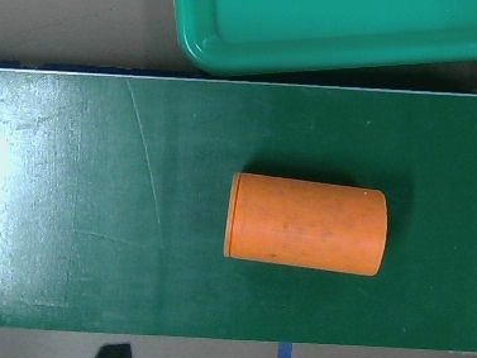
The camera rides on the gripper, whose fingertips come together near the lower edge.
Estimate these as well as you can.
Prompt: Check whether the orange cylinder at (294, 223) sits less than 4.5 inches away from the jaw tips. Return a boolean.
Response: False

